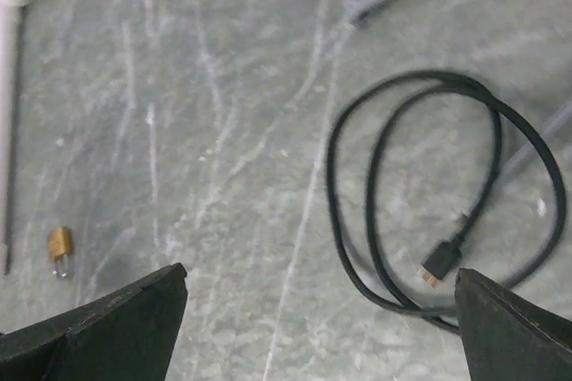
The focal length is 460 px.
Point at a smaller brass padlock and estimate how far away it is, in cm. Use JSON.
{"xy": [60, 249], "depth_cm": 51.3}
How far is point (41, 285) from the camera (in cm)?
55.3
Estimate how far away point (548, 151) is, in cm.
23.2
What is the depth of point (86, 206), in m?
0.507
